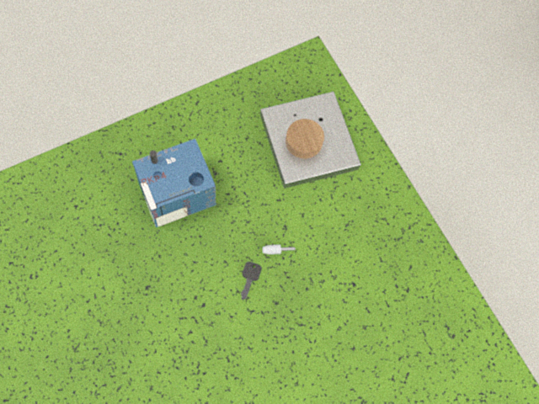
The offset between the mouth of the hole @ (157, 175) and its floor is 0.5 centimetres.
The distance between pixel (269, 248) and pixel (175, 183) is 13.9 centimetres.
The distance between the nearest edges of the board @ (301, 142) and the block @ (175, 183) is 8.8 centimetres.
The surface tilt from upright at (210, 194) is 0°.
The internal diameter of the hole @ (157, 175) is 1.0 centimetres.
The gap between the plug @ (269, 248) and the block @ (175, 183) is 8.0 centimetres.
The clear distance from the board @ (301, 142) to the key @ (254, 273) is 10.5 centimetres.
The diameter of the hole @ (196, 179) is 1.8 centimetres.
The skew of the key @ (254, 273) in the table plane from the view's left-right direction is 72°.
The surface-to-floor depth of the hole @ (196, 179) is 1.4 centimetres.
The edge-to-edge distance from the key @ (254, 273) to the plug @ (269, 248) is 1.5 centimetres.
